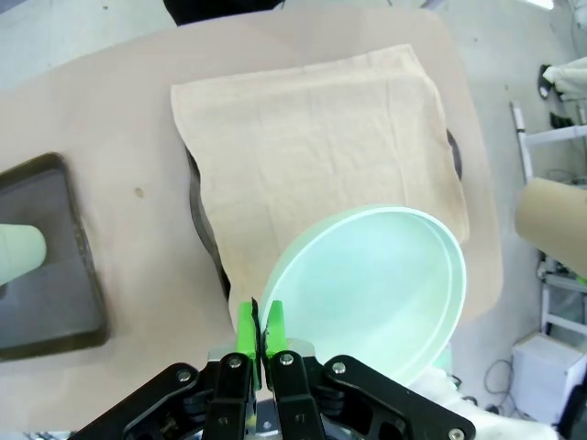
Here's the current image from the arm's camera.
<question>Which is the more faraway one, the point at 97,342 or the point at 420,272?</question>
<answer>point at 97,342</answer>
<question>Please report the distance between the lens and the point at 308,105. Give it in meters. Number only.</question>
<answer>0.457</answer>
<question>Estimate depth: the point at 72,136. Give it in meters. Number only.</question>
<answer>0.408</answer>
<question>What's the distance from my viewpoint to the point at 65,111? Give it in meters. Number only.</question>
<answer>0.403</answer>
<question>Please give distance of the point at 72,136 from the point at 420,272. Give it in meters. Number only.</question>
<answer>0.483</answer>
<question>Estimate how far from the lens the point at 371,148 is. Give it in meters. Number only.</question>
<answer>0.484</answer>
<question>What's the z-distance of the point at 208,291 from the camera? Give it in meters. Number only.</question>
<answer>0.459</answer>
